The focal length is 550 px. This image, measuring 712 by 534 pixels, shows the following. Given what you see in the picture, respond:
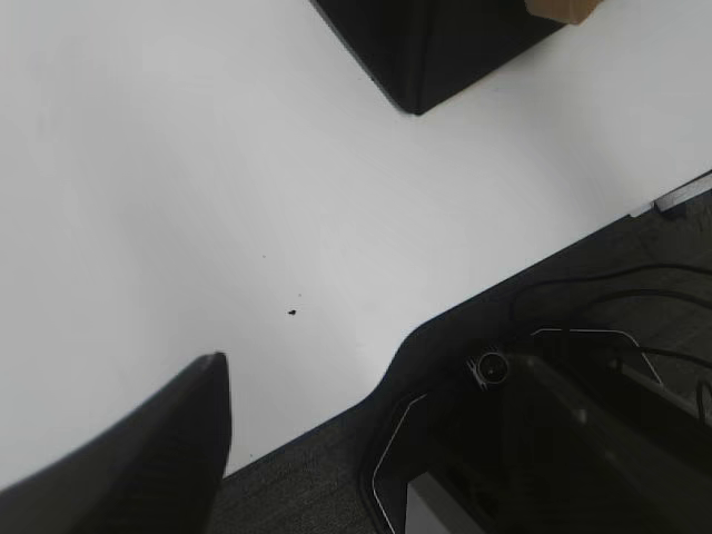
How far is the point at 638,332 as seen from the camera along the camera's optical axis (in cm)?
129.0

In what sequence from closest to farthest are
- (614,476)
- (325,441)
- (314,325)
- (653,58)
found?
(614,476) < (314,325) < (653,58) < (325,441)

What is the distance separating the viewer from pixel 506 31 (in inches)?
13.92

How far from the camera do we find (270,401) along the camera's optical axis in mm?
338

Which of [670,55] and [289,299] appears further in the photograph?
[670,55]

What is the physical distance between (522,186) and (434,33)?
0.125 metres

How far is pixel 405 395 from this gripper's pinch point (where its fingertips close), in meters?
1.174

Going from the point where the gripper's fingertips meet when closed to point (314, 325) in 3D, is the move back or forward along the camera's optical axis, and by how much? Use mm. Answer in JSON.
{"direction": "forward", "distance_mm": 230}

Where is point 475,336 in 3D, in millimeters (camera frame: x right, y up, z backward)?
(280, -206, -1285)

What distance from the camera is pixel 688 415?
0.764 meters

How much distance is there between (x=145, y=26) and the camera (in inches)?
15.25

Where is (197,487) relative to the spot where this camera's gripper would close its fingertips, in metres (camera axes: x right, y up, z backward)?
(-0.031, -0.012, 0.021)

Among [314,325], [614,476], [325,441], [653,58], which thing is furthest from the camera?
[325,441]

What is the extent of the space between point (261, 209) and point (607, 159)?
0.243m

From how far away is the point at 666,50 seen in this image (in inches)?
16.05

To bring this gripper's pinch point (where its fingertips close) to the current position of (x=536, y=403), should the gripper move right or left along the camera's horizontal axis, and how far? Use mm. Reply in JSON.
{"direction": "right", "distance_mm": 30}

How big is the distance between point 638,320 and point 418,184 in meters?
1.134

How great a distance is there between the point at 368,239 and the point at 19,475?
0.250 m

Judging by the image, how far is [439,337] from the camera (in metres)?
1.277

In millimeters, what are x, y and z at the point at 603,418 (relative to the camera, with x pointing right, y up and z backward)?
(40, -28, -89)

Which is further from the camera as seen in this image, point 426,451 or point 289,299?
point 426,451

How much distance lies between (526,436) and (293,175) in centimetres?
28.9

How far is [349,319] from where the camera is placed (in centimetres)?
35.2

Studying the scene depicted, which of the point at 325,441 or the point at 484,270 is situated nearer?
the point at 484,270

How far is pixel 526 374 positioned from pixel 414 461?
1209mm

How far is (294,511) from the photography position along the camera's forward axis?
3.911 ft

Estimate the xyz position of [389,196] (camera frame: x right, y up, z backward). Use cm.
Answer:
(2.3, 3.6, -37.2)
